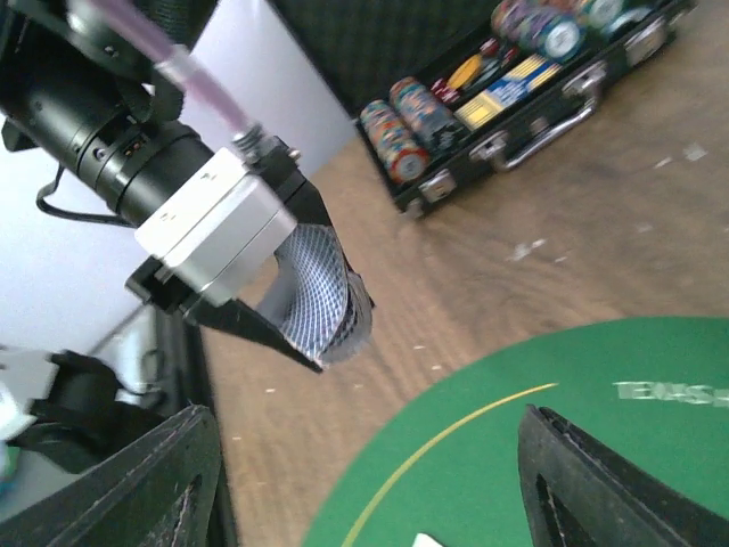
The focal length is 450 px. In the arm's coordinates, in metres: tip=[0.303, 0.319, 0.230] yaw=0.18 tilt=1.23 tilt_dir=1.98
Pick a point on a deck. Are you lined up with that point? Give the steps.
Deck: at (317, 294)
Spot straight below the gripper: below the picture
Error right in the picture ≈ -0.057 m
Error up in the picture ≈ 0.092 m
Picture right, in the arm's axes = (cos(yaw), sin(yaw)) = (cos(0.18), sin(0.18)) = (0.984, 0.179)
Picture up, in the arm's axes = (-sin(yaw), cos(yaw)) = (-0.179, 0.984)
Move = error right × picture right + error up × picture up = -0.057 × (0.984, 0.179) + 0.092 × (-0.179, 0.984) = (-0.073, 0.080) m
Target = tip + move = (0.303, 0.319) + (-0.073, 0.080) = (0.230, 0.399) m
Distance to move = √((-0.073)² + 0.080²) = 0.108 m
Lined up (within 0.02 m)? 0.108 ≥ 0.02, so no
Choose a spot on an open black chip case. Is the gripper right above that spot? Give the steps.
Open black chip case: at (513, 86)
Spot straight below the gripper: below the picture
Error right in the picture ≈ 0.061 m
Error up in the picture ≈ 0.389 m
Picture right, in the arm's axes = (cos(yaw), sin(yaw)) = (cos(0.18), sin(0.18)) = (0.984, 0.179)
Picture up, in the arm's axes = (-sin(yaw), cos(yaw)) = (-0.179, 0.984)
Move = error right × picture right + error up × picture up = 0.061 × (0.984, 0.179) + 0.389 × (-0.179, 0.984) = (-0.010, 0.394) m
Target = tip + move = (0.303, 0.319) + (-0.010, 0.394) = (0.293, 0.713) m
Distance to move = √((-0.010)² + 0.394²) = 0.394 m
Lined up (within 0.02 m)? 0.394 ≥ 0.02, so no
